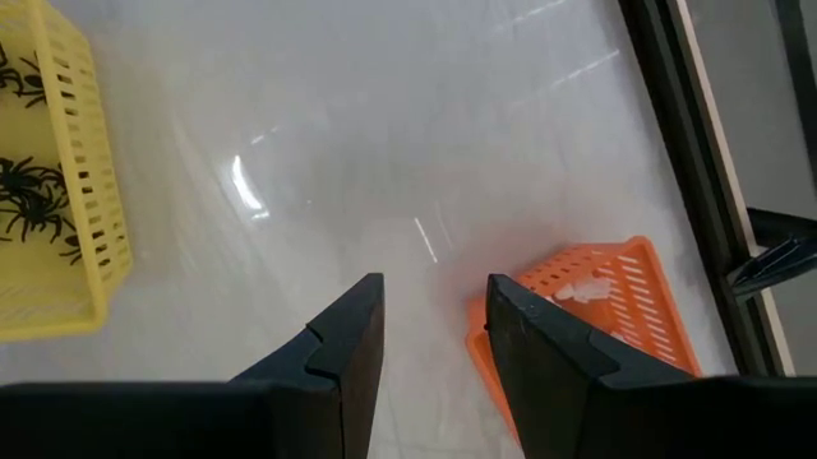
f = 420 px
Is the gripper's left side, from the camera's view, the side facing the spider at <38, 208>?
yes

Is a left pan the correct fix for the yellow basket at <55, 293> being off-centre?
yes

